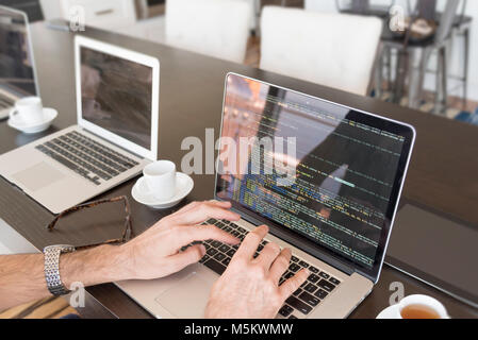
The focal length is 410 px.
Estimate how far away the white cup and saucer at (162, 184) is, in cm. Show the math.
Opposite edges: (132, 187), (193, 187)
True size ≈ 13.3 cm
Size in pixels = 193 - 132 = 61 px
Distance from the camera = focal length · true size / size in pixels = 410 · 13.3 / 61 = 89.4 cm
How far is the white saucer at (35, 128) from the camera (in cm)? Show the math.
Opposite edges: (7, 120), (57, 116)
True size ≈ 14.8 cm
Size in pixels = √((57 - 7)² + (120 - 116)²) = 50 px
Distance from the camera = focal length · true size / size in pixels = 410 · 14.8 / 50 = 121.4 cm
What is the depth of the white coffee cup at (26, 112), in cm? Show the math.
Opposite edges: (13, 108), (43, 108)
True size ≈ 8.7 cm
Size in pixels = 43 - 13 = 30 px
Distance from the camera = focal length · true size / size in pixels = 410 · 8.7 / 30 = 118.9 cm
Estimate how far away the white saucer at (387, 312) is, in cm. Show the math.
Opposite edges: (375, 318), (399, 316)
True size ≈ 3.6 cm
Size in pixels = √((399 - 375)² + (318 - 316)²) = 24 px
Distance from the camera = focal length · true size / size in pixels = 410 · 3.6 / 24 = 61.5 cm
